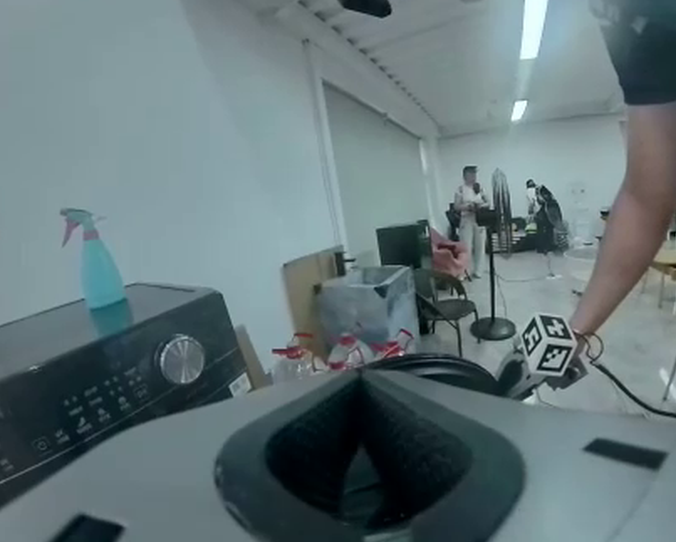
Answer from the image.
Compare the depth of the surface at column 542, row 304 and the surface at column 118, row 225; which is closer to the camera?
The surface at column 118, row 225
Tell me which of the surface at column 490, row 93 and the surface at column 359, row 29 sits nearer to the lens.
The surface at column 359, row 29
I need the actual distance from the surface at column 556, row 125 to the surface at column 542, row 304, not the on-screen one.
4.26m
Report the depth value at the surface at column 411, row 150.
4.24m
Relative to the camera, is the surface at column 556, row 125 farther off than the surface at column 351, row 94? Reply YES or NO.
YES
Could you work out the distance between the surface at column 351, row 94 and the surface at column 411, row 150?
2.21m
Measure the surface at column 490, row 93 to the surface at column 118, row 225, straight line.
5.06m
